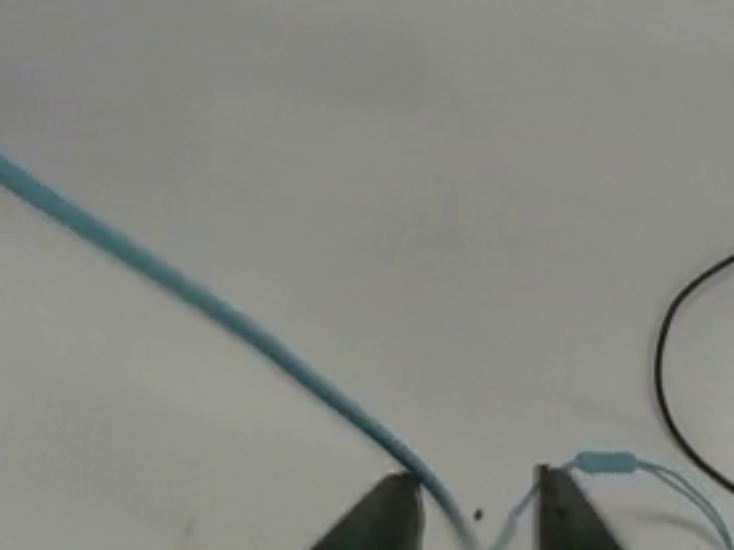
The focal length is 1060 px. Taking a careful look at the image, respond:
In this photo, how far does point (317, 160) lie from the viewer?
18.21 inches

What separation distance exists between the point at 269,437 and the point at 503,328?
0.102 metres

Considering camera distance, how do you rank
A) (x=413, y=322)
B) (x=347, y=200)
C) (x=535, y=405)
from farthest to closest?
(x=347, y=200)
(x=413, y=322)
(x=535, y=405)

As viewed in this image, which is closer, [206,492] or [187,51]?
[206,492]

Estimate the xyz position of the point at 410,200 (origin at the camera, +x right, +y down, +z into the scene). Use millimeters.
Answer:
(19, -30, 440)

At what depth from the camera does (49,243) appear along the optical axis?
493 millimetres

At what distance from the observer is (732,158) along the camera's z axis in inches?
15.72

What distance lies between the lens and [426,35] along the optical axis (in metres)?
0.469

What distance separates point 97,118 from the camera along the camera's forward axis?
1.679ft

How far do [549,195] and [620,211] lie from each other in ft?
0.099

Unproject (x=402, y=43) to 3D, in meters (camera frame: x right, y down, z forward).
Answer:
(0.017, -0.101, 0.471)

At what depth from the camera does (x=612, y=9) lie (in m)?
0.443

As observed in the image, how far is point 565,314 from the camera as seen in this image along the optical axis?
398 millimetres

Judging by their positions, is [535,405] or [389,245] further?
[389,245]

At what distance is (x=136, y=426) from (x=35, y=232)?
0.112 m

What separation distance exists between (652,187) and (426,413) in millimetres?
125

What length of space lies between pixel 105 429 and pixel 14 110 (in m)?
0.174

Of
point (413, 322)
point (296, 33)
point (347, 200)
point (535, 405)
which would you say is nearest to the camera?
point (535, 405)

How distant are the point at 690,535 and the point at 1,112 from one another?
0.375 m

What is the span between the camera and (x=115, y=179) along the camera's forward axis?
495 millimetres

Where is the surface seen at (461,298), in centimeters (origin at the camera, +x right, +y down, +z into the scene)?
(3.8, 1.0, 41.5)

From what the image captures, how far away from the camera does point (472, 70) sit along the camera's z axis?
45.5cm

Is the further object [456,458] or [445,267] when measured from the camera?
[445,267]
